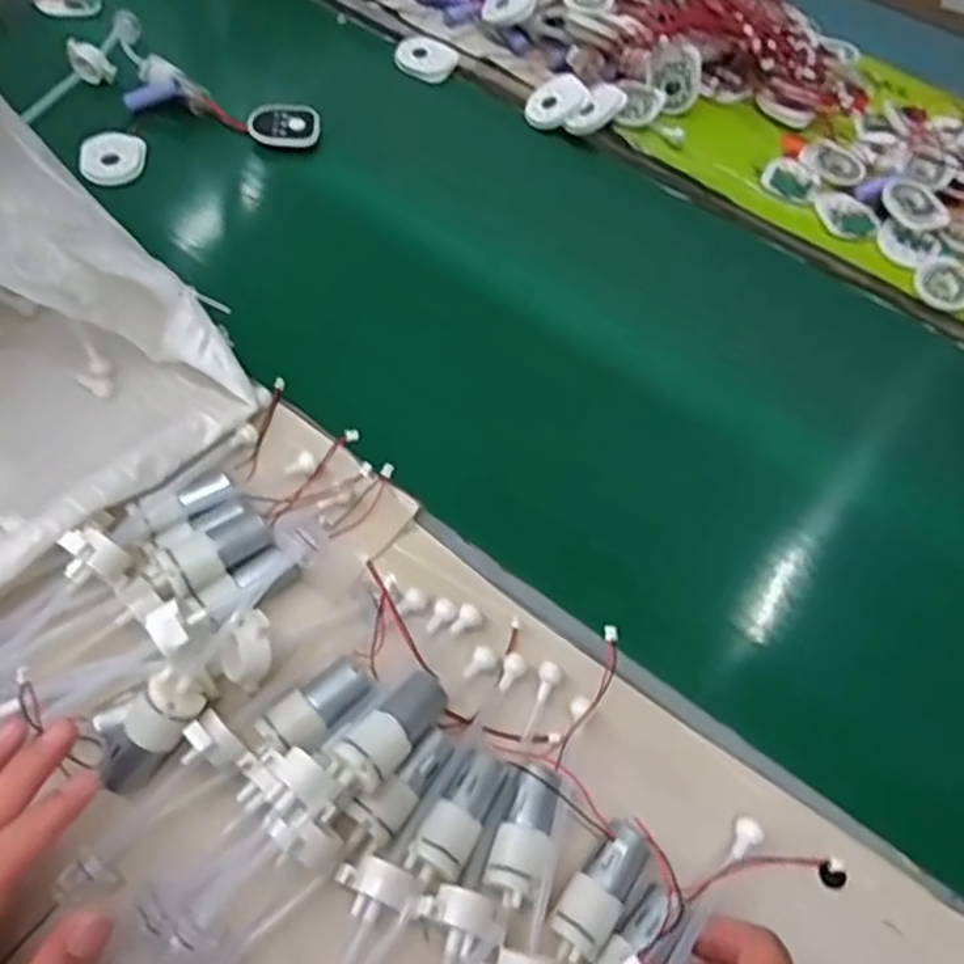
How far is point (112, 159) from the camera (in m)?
0.633
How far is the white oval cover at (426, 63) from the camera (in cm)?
74.7
